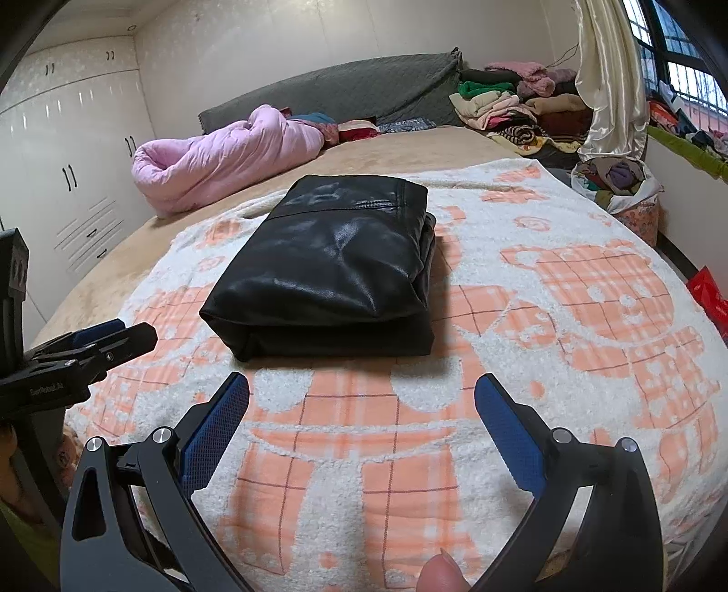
If I drew a straight line from the point at (408, 174) to the point at (351, 411), how long would it be? [cm] Return JSON.
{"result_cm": 64}
The point at (563, 375) vs the point at (408, 174), which is nearer the lens? Return JSON.
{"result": "point at (563, 375)"}
What is the depth value of the point at (351, 411)? [cm] Return JSON.
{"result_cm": 20}
